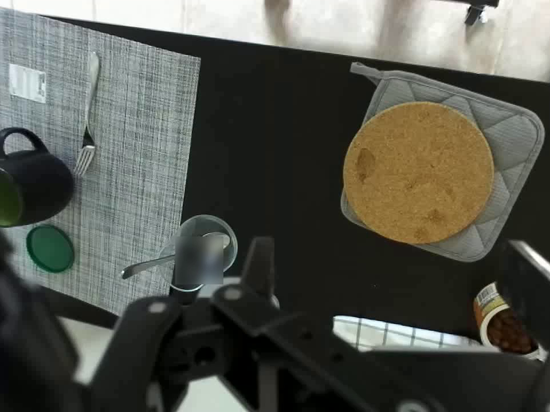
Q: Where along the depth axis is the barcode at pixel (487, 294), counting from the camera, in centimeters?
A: It's 52 centimeters away.
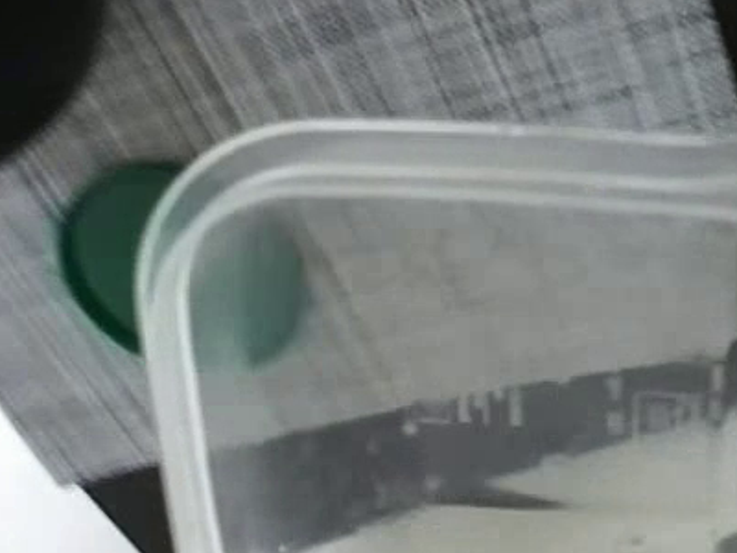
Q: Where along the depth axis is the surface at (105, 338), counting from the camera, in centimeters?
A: It's 54 centimeters away.
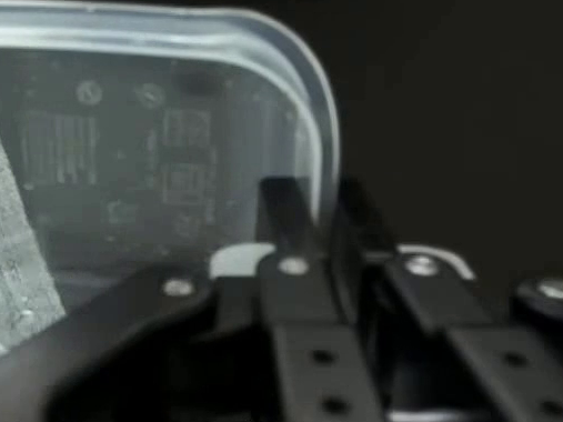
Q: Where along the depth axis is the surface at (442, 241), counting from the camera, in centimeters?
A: It's 30 centimeters away.
